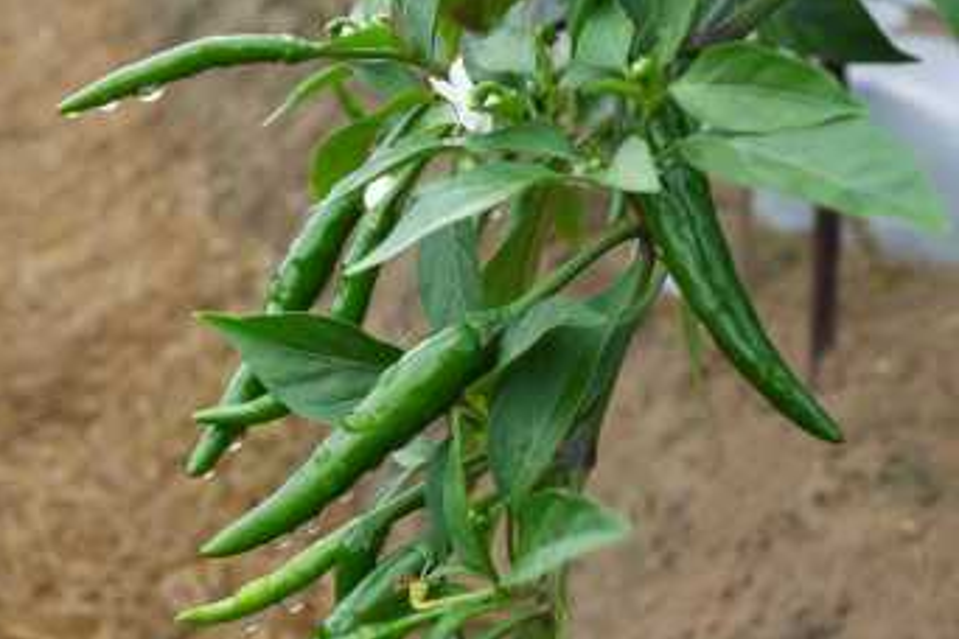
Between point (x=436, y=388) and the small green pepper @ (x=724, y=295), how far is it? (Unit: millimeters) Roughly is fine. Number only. 63
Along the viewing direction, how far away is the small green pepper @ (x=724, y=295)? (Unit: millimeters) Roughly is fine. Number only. 499
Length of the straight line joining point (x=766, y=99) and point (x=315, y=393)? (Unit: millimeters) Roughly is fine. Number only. 124
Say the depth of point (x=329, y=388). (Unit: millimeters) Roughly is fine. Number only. 534
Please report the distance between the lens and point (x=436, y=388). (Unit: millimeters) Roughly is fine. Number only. 498
